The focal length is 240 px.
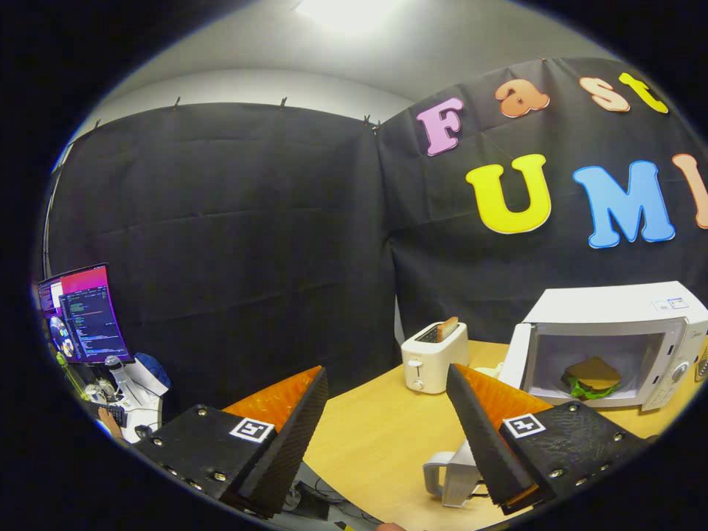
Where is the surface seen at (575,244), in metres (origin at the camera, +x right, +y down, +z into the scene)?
(0.689, -0.089, 0.519)

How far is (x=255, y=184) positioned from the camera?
0.847 meters

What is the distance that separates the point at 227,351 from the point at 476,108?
1.505m

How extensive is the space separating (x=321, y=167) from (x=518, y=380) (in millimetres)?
1082

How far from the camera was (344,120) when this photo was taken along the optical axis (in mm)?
1070

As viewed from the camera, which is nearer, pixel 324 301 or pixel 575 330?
pixel 575 330

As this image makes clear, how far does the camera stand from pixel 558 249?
22.58 inches

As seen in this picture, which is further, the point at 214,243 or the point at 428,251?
the point at 428,251

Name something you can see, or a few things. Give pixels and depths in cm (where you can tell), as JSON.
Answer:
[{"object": "pale wooden table", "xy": [366, 434], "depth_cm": 41.7}, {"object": "sandwich", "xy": [591, 378]}, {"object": "monitor", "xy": [84, 313]}, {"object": "microwave", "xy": [613, 343]}, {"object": "white toaster", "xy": [432, 355], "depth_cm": 49.6}]

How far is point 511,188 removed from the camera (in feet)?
2.256

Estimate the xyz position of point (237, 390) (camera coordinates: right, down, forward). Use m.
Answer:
(-0.479, 0.545, 0.747)

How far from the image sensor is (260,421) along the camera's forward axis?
76mm

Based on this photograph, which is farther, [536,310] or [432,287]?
[432,287]

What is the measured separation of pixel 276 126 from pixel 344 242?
71.0cm

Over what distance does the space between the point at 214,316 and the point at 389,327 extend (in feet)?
2.512

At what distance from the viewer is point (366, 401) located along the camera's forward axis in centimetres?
57.0

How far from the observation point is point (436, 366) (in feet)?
1.638

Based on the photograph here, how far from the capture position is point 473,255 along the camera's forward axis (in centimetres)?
84.1
